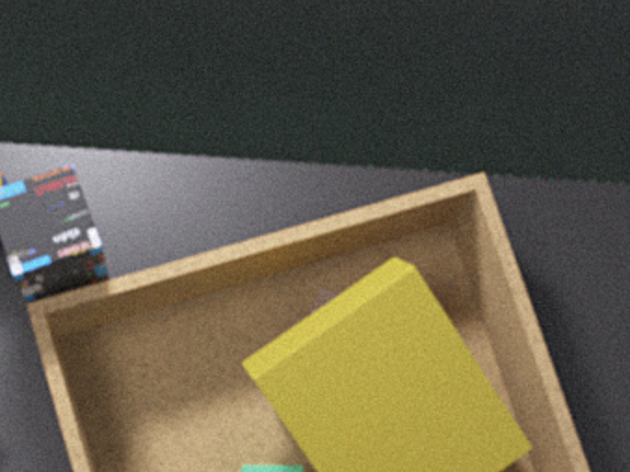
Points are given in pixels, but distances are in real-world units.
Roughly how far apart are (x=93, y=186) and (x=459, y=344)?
381 mm

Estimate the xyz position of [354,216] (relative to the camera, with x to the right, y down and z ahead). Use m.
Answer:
(0.033, -0.016, 1.133)

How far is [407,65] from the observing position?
1622 millimetres

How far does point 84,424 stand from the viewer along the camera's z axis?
3.879 ft

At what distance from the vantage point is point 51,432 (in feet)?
3.874

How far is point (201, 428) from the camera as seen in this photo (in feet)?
3.911

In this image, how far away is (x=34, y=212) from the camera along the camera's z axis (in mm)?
1037

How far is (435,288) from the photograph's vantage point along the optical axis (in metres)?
1.246

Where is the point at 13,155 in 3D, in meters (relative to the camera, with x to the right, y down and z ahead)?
(-0.279, -0.075, 1.239)

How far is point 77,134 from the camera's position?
1.920 m

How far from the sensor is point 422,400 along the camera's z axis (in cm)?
108.5

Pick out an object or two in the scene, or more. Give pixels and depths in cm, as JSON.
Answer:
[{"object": "box", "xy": [49, 235], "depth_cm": 103.4}]
